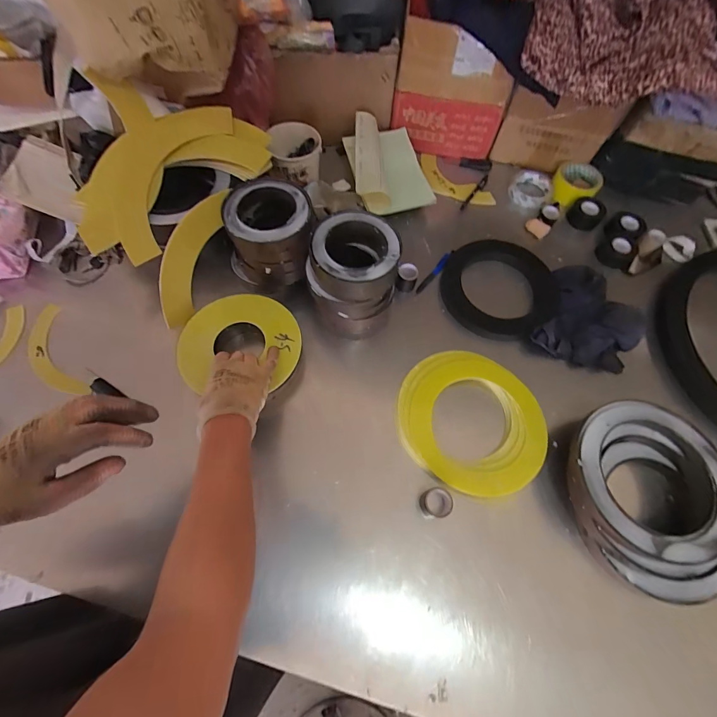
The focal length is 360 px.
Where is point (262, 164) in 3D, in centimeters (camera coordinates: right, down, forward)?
(-17.4, -35.3, 64.8)

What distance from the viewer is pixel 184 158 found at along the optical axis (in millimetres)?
631

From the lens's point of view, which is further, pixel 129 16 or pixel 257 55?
pixel 257 55

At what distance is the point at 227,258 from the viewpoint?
65.5cm

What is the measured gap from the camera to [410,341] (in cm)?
65.8

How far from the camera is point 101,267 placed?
2.198ft

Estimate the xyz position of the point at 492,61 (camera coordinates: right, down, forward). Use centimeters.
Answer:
(26.0, -57.7, 69.2)

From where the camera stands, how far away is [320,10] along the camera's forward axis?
736 mm

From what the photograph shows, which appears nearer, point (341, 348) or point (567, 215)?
point (341, 348)

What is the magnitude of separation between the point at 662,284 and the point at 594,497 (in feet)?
1.691

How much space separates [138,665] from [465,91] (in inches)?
39.00

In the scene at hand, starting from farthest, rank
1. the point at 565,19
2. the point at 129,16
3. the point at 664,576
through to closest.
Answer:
the point at 565,19 > the point at 129,16 > the point at 664,576

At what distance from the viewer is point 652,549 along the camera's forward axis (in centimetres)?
45.4

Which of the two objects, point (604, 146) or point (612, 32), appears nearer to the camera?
point (612, 32)

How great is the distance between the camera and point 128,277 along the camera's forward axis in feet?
2.262

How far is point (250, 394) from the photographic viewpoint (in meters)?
0.470

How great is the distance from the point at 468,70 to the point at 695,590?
3.051 feet

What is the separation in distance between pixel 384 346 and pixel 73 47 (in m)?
0.686

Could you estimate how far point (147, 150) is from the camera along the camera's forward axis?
0.626m

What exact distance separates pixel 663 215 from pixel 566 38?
1.505 feet

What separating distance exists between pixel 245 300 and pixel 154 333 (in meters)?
0.263

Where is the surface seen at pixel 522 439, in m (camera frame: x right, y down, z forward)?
(0.250, 0.124, 0.543)

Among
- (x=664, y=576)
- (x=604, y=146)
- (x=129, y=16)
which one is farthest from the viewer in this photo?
(x=604, y=146)
